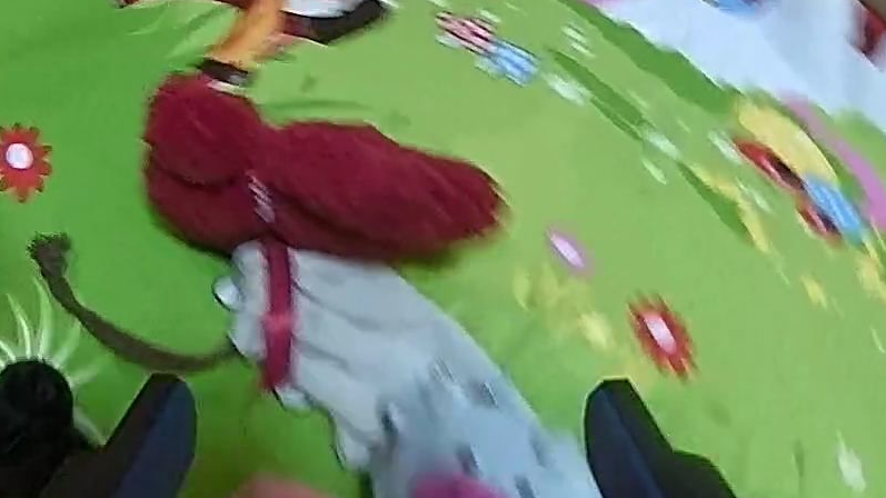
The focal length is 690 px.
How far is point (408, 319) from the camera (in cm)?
24.3
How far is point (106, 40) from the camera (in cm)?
30.0
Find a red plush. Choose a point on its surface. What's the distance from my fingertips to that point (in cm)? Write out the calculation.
Where the fingertips would meet: at (397, 391), depth ≈ 12.9 cm
Red plush: at (229, 180), depth ≈ 22.1 cm
Forward = object depth - fingertip depth = 22.1 - 12.9 = 9.2 cm
Right of the fingertips ≈ -5.4 cm
Down from the fingertips ≈ -4.4 cm
Straight-line distance = √(forward² + right² + down²) = √(9.2² + (-5.4)² + (-4.4)²) = 11.5 cm
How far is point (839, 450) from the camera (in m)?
0.27
